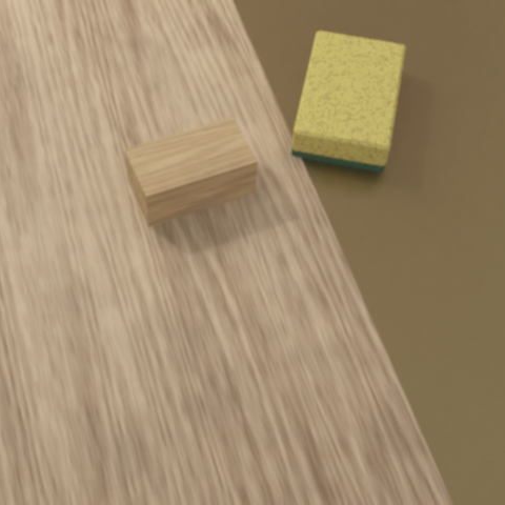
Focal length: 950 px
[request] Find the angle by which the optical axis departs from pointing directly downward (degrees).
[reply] 33°.
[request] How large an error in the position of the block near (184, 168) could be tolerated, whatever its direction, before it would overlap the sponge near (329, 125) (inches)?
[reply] 1.5 inches.
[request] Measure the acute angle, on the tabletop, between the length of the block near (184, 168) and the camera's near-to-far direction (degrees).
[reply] 63°.
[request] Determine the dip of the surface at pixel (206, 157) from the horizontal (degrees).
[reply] 0°.
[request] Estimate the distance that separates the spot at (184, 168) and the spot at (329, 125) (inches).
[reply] 4.5 inches.
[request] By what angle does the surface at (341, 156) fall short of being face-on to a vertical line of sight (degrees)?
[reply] 88°.
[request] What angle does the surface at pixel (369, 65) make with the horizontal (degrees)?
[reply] 0°.
